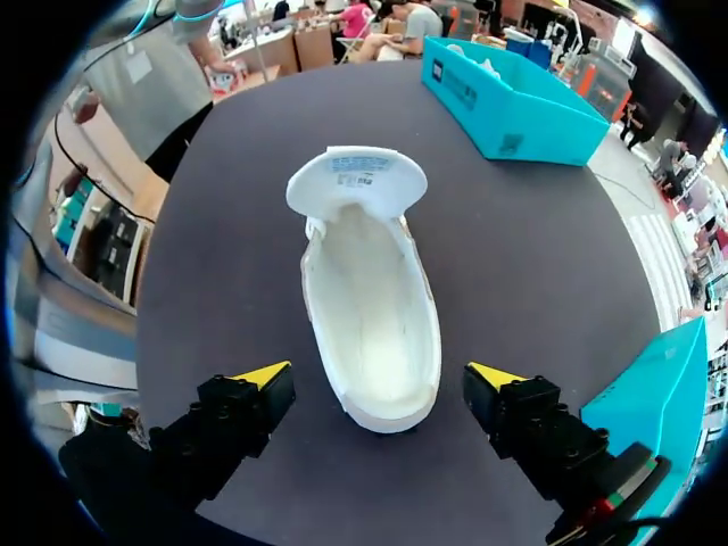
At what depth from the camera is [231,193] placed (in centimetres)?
32.6

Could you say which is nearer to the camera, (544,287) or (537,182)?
(544,287)

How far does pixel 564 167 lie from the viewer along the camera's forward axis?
13.74 inches

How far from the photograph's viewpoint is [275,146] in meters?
0.366

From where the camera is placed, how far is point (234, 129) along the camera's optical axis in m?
0.411

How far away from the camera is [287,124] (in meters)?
0.394

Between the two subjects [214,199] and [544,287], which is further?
[214,199]

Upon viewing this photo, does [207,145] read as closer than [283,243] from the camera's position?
No

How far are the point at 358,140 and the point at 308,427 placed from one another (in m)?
0.420

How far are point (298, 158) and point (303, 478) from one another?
0.451 m

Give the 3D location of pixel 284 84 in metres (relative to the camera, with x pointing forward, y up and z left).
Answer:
(0.498, 0.584, 0.284)

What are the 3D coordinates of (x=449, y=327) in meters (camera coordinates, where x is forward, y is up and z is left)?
(0.245, -0.050, -0.075)

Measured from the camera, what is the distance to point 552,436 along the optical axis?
0.147 ft

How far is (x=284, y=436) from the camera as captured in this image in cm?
20.3

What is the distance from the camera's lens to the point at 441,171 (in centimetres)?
32.8

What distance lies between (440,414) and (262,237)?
304 millimetres

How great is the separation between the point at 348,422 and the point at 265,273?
197 mm

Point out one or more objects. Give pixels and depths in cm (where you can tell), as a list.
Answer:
- teal shoebox (512, 101): 22.8 cm
- tongue (357, 183)
- white sneaker (369, 329)
